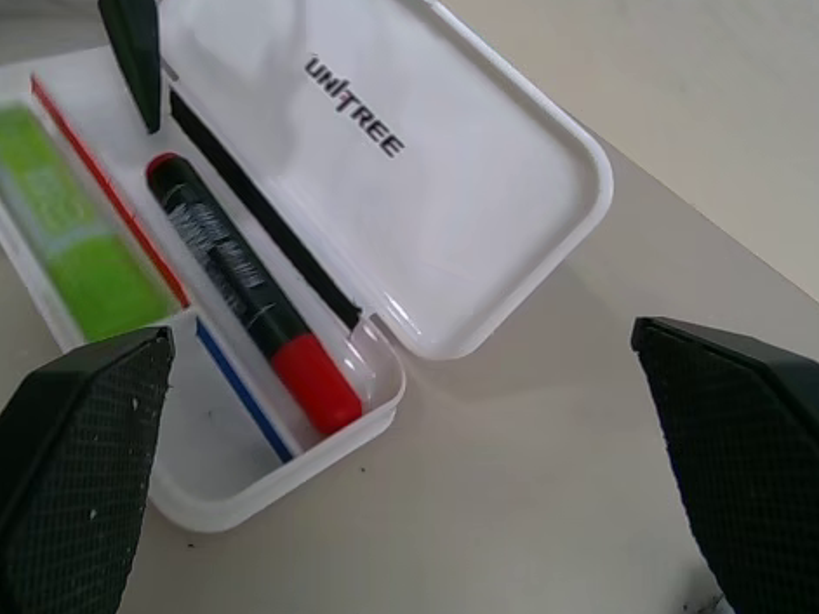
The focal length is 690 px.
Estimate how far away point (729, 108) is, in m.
0.42
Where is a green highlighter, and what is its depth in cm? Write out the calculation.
Position in the image: (108, 291)
Opposite edges: (29, 243), (91, 201)
Span in pixels = √((91 − 29)² + (243 − 201)²) = 75 px
True span ≈ 2.6 cm
Distance = focal length × true span / span in pixels = 690 × 2.6 / 75 = 23.9 cm
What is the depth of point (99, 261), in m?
0.23
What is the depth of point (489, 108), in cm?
21.6
